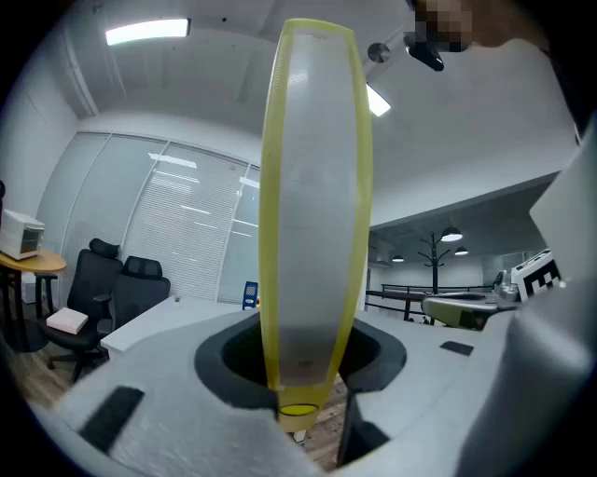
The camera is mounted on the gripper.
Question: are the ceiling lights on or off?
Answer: They're on

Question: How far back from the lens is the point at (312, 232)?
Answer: 0.2 ft

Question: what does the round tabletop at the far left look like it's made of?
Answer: Wood, by the look of it

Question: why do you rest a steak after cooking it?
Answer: Resting helps the meat hold on to its juices, so less runs out when you cut it.

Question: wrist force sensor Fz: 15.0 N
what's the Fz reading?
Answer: Fz reads 15.0 N.

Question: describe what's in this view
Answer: A fisheye view of an office with a tall, pale panel with yellow edges upright in the middle, black office chairs and a glass partition with blinds on the left, and a coat rack in the background on the right.

